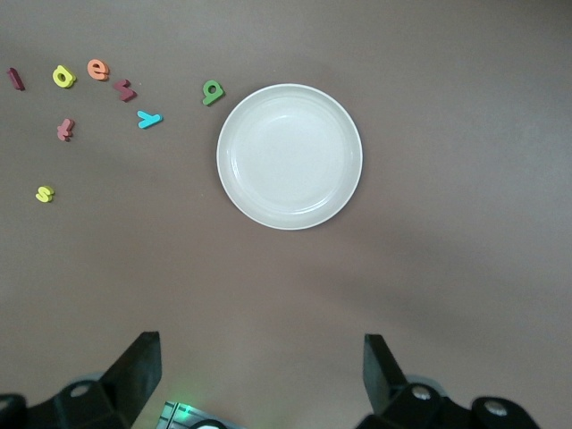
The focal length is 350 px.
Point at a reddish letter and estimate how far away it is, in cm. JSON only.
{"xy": [66, 130], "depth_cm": 49.9}
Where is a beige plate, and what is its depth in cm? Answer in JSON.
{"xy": [290, 157], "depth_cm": 48.7}
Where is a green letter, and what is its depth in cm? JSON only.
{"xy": [212, 91], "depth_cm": 47.4}
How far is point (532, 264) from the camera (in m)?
0.51
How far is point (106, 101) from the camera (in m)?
0.49
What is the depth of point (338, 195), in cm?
48.6
